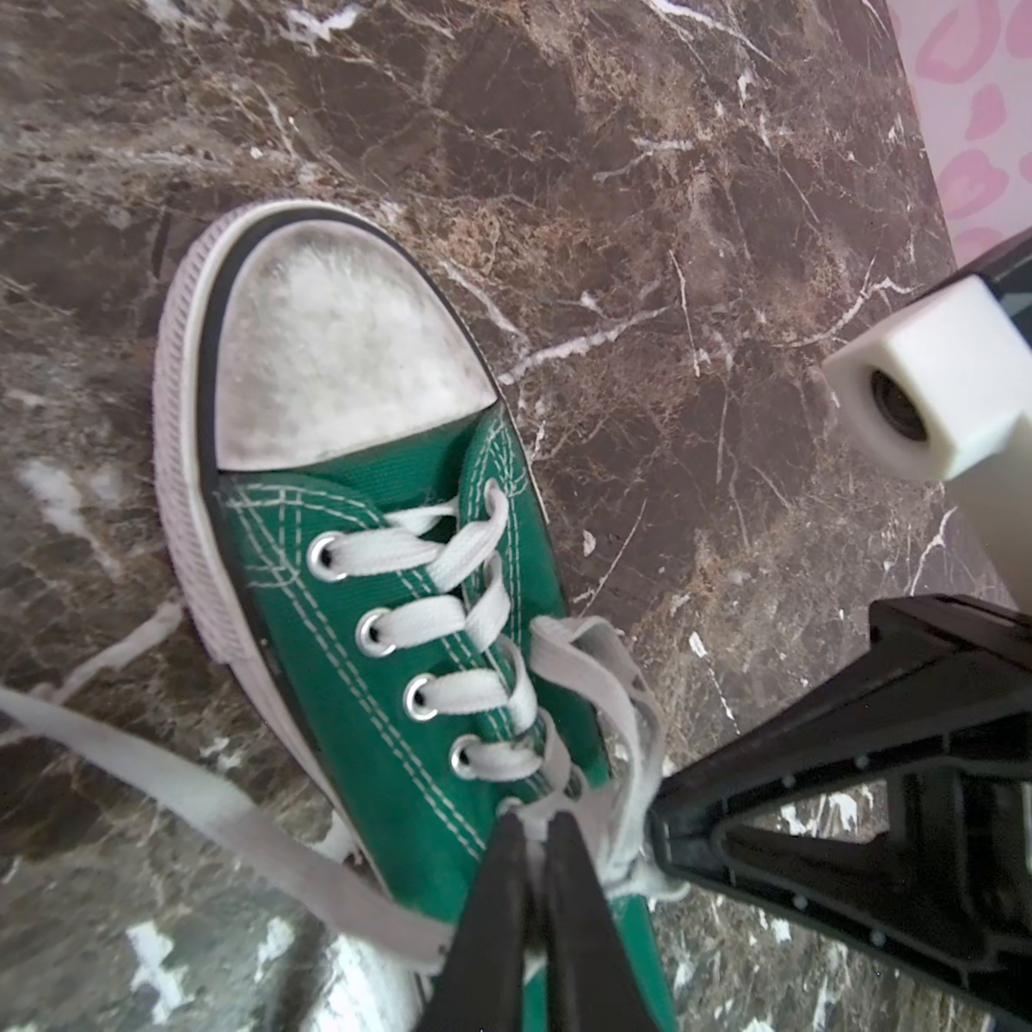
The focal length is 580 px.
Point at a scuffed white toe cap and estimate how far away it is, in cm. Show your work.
Location: (350, 367)
Edge pixels: (217, 369), (443, 302)
Apparent size = √((443 − 217)² + (369 − 302)²) = 236 px
Physical size ≈ 5.4 cm
Depth = focal length × physical size ÷ apparent size = 580 × 5.4 ÷ 236 = 13.3 cm
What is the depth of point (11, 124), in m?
0.129
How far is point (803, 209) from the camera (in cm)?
35.1
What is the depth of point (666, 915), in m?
0.210
